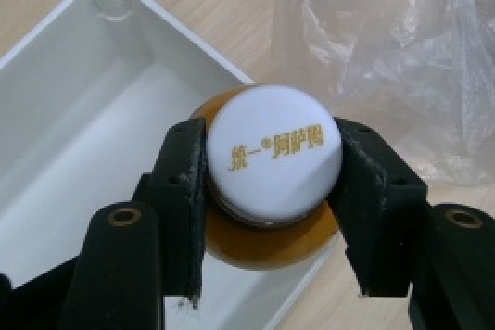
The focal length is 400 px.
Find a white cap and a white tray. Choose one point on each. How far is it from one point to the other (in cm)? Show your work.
White cap: at (273, 139), depth ~ 9.3 cm
White tray: at (36, 152), depth ~ 28.7 cm
Difference in the image plane ~ 15.1 cm
Depth difference = 28.7 - 9.3 = 19.4 cm
Straight-line distance = sqrt(difference in the image plane**2 + depth difference**2) = sqrt(15.1**2 + 19.4**2) = 24.6 cm
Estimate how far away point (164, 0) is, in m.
0.32
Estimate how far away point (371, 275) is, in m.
0.08
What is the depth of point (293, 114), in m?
0.09
